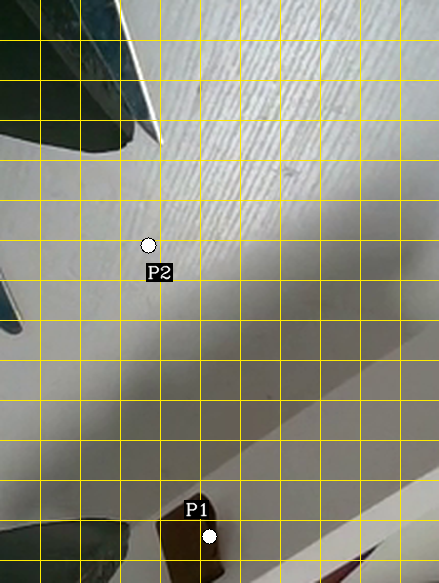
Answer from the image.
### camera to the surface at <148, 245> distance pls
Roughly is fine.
Its depth is about 361 millimetres.

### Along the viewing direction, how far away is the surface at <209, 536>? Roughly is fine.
278 millimetres, roughly.

